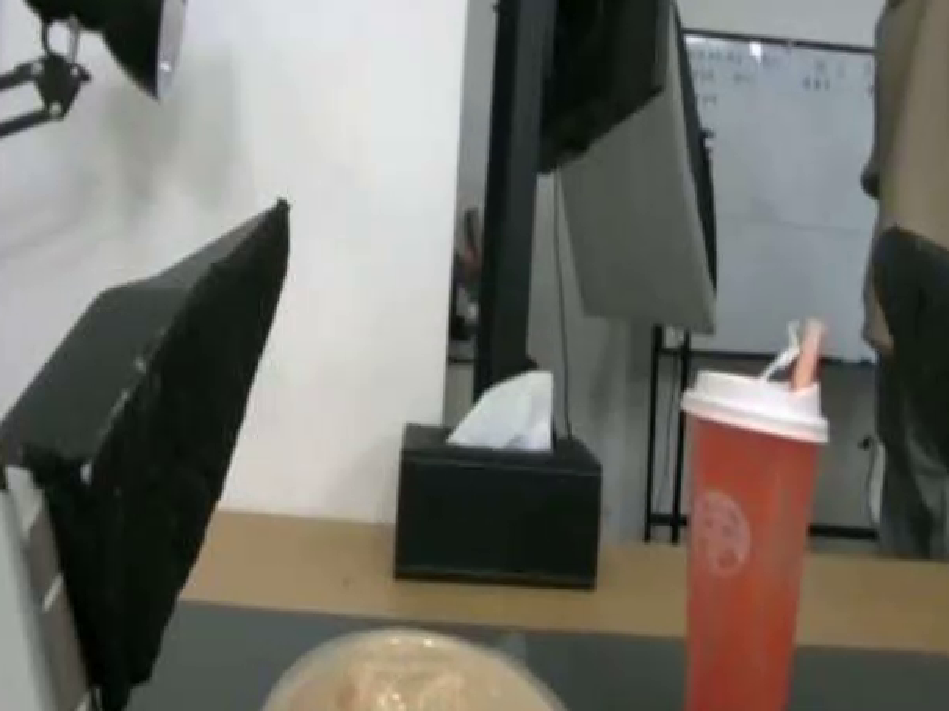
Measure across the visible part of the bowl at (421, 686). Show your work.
Physical size ≈ 14.2 cm
Endpoints: (272, 689), (548, 685)
Size in the image = sqrt((548 - 272)^2 + (689 - 685)^2) = 276 px
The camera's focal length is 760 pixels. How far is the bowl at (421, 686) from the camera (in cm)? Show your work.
Depth = focal length * physical size / size in the image = 760 * 14.2 / 276 = 39.1 cm
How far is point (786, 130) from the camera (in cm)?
277.8
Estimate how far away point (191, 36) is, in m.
0.866
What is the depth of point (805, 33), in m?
3.012
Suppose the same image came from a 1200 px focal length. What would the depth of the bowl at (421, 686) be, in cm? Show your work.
Depth = focal length * physical size / size in the image = 1200 * 14.2 / 276 = 61.7 cm
